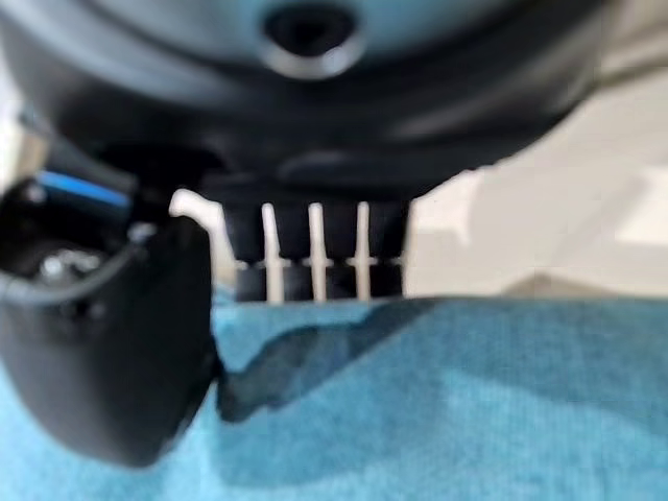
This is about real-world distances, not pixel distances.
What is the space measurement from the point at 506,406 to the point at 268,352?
5.8cm

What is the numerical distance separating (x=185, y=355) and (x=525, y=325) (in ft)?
0.26

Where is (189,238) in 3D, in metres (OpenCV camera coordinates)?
(-0.030, -0.005, 0.065)

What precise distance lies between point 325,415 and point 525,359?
4.7 centimetres

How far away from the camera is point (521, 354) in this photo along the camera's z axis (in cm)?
7.1

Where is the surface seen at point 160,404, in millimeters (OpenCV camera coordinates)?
(-36, 30, 66)

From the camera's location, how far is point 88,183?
0.05m

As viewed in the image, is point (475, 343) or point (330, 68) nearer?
point (330, 68)

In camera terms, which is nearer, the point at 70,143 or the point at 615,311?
the point at 70,143

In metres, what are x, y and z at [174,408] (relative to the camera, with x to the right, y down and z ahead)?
(-0.035, 0.033, 0.070)

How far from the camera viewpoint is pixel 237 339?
3.49 inches

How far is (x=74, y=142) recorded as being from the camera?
50 millimetres

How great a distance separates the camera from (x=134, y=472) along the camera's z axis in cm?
6.9

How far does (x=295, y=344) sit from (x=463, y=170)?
0.195 ft

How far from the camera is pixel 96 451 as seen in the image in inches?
2.49

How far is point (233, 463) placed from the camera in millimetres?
71

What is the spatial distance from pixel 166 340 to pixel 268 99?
5.0cm

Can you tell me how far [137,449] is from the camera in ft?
0.21

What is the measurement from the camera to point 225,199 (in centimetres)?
7.5

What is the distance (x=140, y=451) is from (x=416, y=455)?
0.190 ft

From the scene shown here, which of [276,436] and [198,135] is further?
[276,436]
